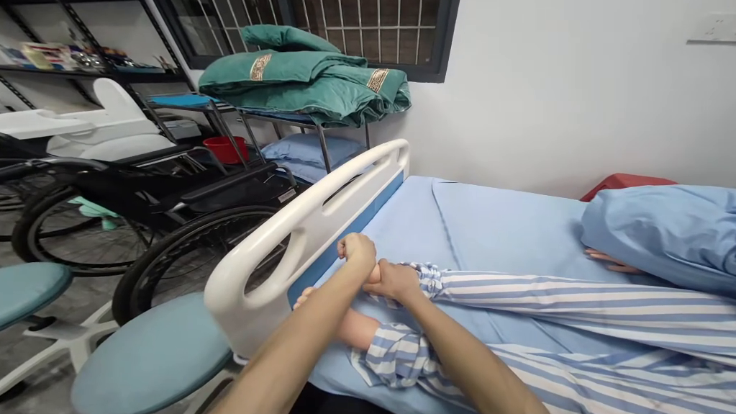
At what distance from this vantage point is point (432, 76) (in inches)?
43.42

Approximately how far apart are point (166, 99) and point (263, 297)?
1970 millimetres

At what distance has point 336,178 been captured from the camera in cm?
50.1

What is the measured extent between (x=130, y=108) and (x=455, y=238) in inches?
60.03

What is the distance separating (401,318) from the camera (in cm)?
47.2

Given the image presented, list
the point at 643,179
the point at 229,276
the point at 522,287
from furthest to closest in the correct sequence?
the point at 643,179, the point at 522,287, the point at 229,276

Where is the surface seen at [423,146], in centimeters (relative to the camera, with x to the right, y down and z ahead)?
(41.0, -58.1, 156.6)

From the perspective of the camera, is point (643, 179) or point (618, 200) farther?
point (643, 179)

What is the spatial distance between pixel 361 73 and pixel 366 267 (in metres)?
1.03

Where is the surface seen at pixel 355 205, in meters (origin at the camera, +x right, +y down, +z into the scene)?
(-0.030, -0.009, 0.604)

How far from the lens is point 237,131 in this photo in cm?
216.4

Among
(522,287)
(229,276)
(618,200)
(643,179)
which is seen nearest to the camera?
(229,276)

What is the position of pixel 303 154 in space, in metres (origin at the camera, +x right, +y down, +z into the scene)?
(-0.374, -0.418, 1.393)

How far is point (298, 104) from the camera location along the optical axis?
3.147 ft

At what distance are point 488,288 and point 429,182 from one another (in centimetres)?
65.2

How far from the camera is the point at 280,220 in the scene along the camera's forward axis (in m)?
0.39

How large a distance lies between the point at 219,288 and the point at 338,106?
836 mm

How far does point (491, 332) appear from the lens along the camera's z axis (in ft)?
1.44

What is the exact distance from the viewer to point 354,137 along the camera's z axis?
1.52 meters

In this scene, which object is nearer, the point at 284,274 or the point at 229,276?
the point at 229,276

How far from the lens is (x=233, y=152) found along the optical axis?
167.8 cm

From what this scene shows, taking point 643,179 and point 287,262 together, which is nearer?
point 287,262

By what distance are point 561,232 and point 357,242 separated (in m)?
0.73
